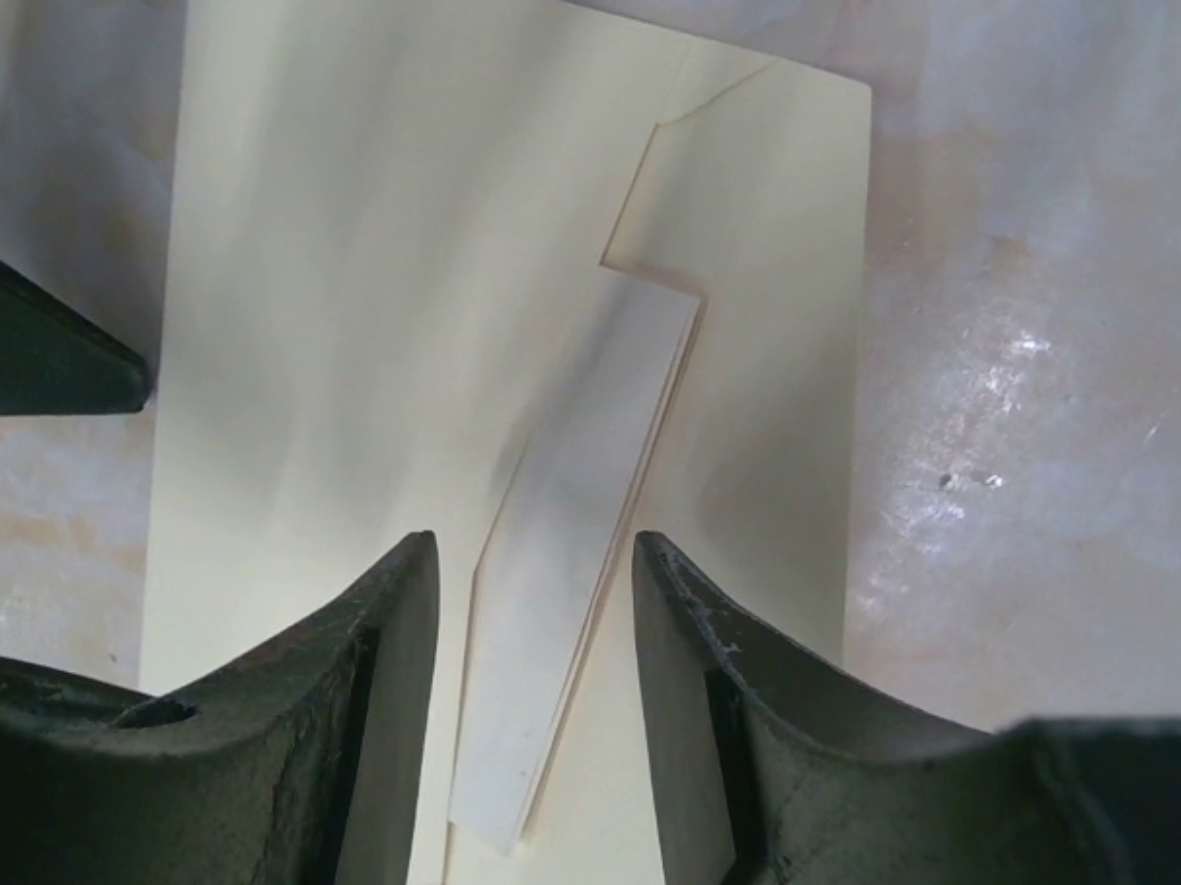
Does the narrow paler paper strip fit in 40 mm of space side to side? (Y/N)
Answer: Y
The narrow paler paper strip — depth, in millimeters? A rough figure will do. Digits only.
Answer: 173
